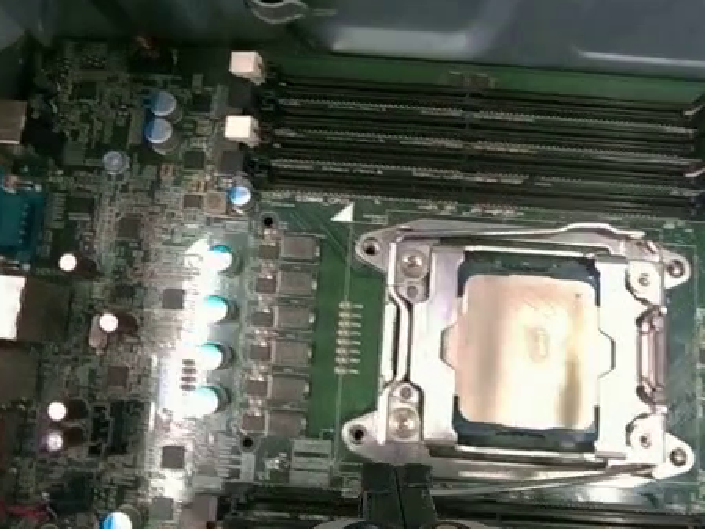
In this picture, how far from the camera is the point at (399, 382)? Answer in a sentence.
The point at (399, 382) has a depth from the camera of 0.181 meters.

How far is the point at (84, 170) from me, looking through this camera? Answer in a sentence.
The point at (84, 170) appears at a camera distance of 0.194 meters.

Give me the depth of the thin metal lever at (547, 482). Answer in a sentence.
From the lens, the thin metal lever at (547, 482) is about 0.180 meters away.

Please report the distance between the lens and the cpu cover at (646, 341). Answer in a sentence.
The depth at the cpu cover at (646, 341) is 0.182 meters.

In this picture, how far from the camera is the point at (264, 38)? Answer in a sentence.
The camera is separated from the point at (264, 38) by 0.196 meters.

